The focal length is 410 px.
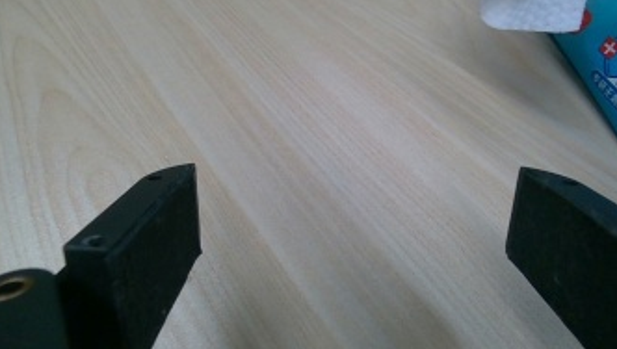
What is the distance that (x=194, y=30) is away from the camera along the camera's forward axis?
0.189 metres

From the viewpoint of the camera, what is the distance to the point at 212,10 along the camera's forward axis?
198mm

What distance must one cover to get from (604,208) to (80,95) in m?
0.178

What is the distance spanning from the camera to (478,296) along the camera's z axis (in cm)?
12.1

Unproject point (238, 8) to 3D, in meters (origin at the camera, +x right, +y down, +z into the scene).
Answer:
(-0.035, -0.084, 0.199)

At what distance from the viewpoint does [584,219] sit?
6.9cm

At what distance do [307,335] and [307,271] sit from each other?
18 mm

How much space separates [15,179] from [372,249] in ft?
0.413

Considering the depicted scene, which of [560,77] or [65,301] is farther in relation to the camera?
[560,77]

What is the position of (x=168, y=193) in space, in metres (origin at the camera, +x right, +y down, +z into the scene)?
(-0.027, 0.004, 0.077)

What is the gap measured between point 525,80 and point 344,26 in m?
0.085

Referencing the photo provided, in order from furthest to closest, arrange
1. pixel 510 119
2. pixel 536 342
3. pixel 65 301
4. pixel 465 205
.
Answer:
pixel 510 119 > pixel 465 205 > pixel 536 342 > pixel 65 301

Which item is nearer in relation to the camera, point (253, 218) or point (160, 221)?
point (160, 221)

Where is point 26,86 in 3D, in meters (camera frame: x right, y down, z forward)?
(-0.117, -0.037, 0.167)

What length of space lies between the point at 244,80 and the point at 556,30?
4.72 inches

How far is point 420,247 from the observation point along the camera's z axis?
0.130 meters

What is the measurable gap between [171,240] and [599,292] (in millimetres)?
76

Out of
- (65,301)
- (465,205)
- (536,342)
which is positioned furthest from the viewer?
(465,205)

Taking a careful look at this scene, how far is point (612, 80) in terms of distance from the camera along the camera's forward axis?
151mm

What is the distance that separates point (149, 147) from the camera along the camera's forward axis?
0.151 m

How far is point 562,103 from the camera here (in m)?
0.165

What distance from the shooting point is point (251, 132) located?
0.510 feet

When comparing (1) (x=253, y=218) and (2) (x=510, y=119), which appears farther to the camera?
(2) (x=510, y=119)
